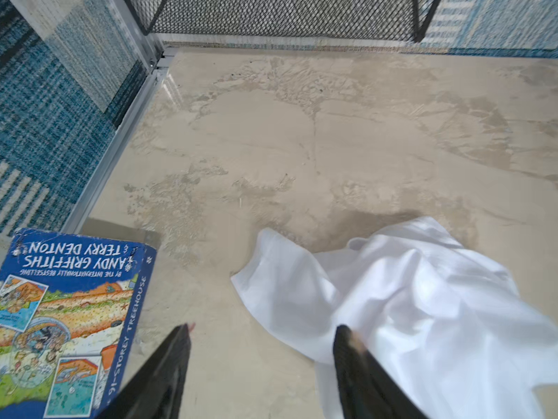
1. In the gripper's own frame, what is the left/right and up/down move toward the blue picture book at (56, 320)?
Left by 18.2 cm and down by 9.6 cm
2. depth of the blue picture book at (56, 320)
Approximately 21.3 cm
